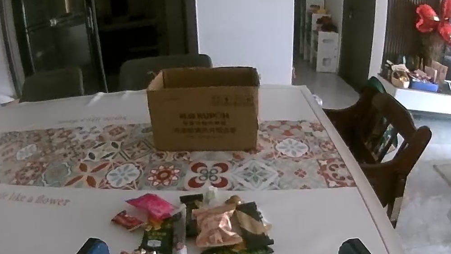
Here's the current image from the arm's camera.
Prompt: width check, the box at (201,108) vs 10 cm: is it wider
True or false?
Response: true

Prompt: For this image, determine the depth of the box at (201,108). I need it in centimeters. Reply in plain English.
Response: Roughly 55.6 cm.

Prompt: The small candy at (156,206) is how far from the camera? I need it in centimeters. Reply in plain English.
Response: The small candy at (156,206) sits about 43.4 cm away.

